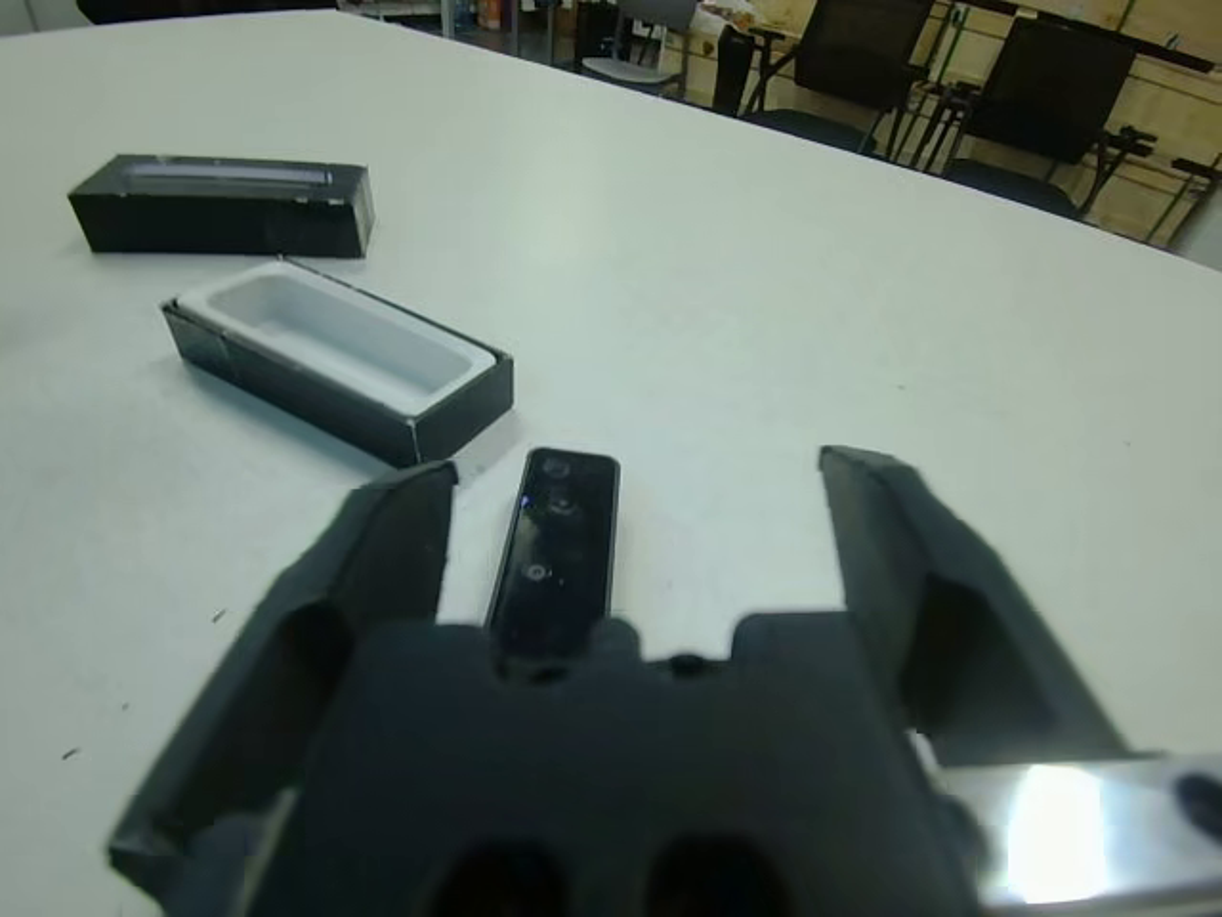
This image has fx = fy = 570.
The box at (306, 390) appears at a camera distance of 6.7 inches.
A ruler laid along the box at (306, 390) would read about 4.2 inches.
